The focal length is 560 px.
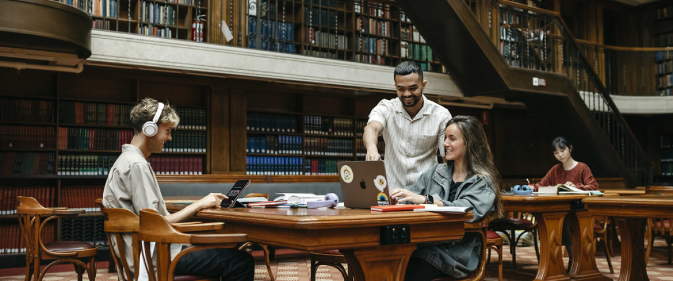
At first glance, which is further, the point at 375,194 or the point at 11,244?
the point at 11,244

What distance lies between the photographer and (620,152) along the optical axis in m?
9.04

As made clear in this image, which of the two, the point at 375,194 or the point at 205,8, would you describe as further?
the point at 205,8

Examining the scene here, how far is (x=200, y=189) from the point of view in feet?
19.8

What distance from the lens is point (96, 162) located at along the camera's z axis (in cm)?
638

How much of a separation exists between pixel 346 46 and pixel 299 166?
183 centimetres

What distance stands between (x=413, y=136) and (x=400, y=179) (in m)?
0.25

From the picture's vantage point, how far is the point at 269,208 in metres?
2.49

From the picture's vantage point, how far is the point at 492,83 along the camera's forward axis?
741 centimetres

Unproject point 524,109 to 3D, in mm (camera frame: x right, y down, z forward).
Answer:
(3347, -555, 9977)

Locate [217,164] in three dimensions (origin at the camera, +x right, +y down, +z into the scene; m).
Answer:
(-1.48, 0.30, 6.95)

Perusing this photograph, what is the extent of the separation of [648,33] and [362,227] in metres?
11.2

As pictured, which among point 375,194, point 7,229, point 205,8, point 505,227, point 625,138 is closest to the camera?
point 375,194

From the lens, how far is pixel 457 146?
8.36 feet

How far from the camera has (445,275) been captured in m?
2.34

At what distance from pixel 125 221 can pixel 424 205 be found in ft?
4.02

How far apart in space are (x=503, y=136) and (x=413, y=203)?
7.89 metres

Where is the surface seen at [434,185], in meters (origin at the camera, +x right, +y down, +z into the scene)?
(0.47, 0.21, 2.65)

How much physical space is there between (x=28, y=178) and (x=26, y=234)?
2835mm

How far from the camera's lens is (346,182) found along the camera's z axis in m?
2.35

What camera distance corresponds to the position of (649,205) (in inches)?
127

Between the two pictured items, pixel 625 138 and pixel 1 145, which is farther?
pixel 625 138

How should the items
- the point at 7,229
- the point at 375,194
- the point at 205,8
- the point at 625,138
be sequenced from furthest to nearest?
the point at 625,138 → the point at 205,8 → the point at 7,229 → the point at 375,194
